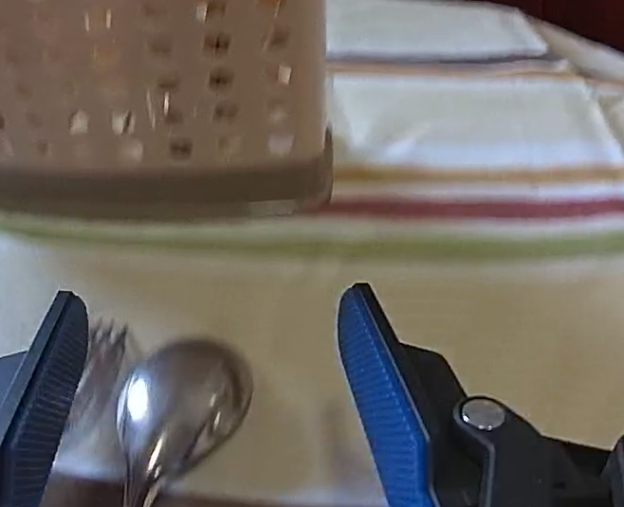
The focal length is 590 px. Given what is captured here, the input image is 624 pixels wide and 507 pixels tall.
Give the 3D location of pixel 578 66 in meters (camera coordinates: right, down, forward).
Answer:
(0.172, -0.108, 0.326)

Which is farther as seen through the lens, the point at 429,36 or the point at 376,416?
the point at 429,36

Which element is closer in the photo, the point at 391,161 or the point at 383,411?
the point at 383,411

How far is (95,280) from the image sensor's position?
0.209 m

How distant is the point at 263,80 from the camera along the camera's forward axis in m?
0.190

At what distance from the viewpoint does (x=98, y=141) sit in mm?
206

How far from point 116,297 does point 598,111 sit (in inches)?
9.89

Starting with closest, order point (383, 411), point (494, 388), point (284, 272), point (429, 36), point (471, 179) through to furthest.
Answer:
1. point (383, 411)
2. point (494, 388)
3. point (284, 272)
4. point (471, 179)
5. point (429, 36)

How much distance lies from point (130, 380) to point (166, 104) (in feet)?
0.313

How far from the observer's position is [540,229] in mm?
224

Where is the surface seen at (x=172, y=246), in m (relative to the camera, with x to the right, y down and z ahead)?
(-0.054, -0.002, 0.221)

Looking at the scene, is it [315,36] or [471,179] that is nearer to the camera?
[315,36]

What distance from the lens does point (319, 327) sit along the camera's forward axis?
0.196 meters

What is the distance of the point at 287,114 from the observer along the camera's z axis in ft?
0.667

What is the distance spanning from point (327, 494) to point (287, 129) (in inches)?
4.94

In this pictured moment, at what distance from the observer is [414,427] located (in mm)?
82

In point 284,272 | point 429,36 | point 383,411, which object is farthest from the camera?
point 429,36

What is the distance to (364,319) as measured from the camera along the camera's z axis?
108 mm

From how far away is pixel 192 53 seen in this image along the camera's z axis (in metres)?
0.179

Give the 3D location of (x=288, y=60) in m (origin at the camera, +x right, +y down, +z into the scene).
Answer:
(-0.007, -0.064, 0.185)
